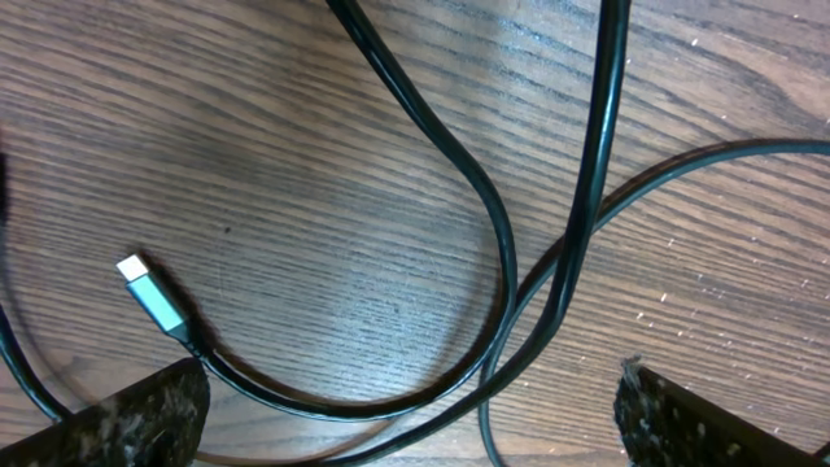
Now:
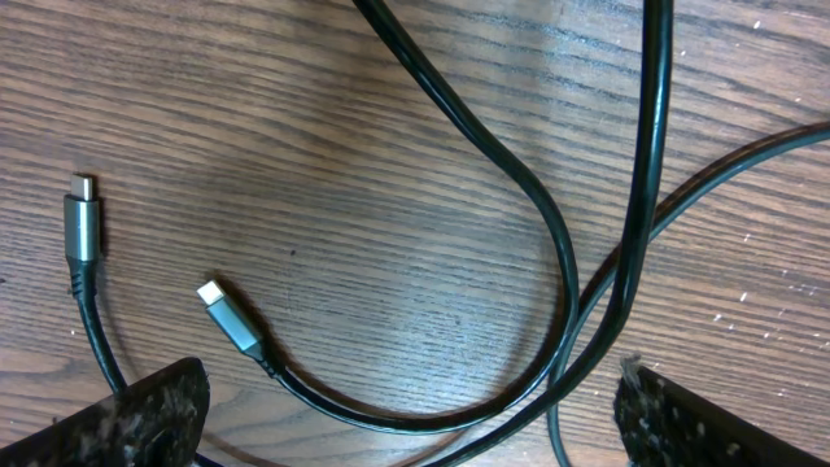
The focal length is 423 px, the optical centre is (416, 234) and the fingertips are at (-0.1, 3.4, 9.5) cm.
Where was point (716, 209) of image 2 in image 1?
[647, 214]
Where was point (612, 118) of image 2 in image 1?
[559, 118]
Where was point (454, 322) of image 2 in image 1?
[393, 310]
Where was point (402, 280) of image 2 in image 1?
[342, 265]
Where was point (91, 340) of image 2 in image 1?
out of view
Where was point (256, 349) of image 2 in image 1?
[181, 330]
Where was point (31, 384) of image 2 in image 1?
out of view
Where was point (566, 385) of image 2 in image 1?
[505, 377]
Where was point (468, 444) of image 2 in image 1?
[403, 432]
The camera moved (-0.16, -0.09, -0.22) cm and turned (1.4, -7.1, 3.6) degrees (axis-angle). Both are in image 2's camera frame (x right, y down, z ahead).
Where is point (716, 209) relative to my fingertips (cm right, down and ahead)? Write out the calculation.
Same point in image 1: (647, 214)
Lens distortion: small
With the camera's turn undone = (647, 214) rotated by (-1.4, 7.1, -3.6) degrees = (718, 206)
Disparity in y = 206 - 209 = -3 px, too small to triangulate
Depth by eye: about 13.5 cm
Right of the camera = (x - centre x) * depth / focal length = (716 - 416) * 13.5 / 423 = 9.6 cm
Down from the camera = (y - centre y) * depth / focal length = (209 - 234) * 13.5 / 423 = -0.8 cm
Offset = (right, down, depth) - fingertips = (9.6, -0.8, 13.5) - (-0.1, 3.4, 9.5) = (9.7, -4.2, 4.0) cm
Between the fingers? no
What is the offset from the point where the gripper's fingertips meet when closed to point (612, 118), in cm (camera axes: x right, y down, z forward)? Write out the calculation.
Same point in image 1: (559, 118)
Lens distortion: small
With the camera's turn undone = (559, 118) rotated by (-1.4, 7.1, -3.6) degrees = (611, 113)
Disparity in y = 113 - 118 = -5 px, too small to triangulate
Depth by eye: about 12.7 cm
Right of the camera = (x - centre x) * depth / focal length = (612 - 416) * 12.7 / 423 = 5.9 cm
Down from the camera = (y - centre y) * depth / focal length = (118 - 234) * 12.7 / 423 = -3.5 cm
Offset = (right, down, depth) - fingertips = (5.9, -3.5, 12.7) - (-0.1, 3.4, 9.5) = (6.0, -6.9, 3.2) cm
Between the fingers? no
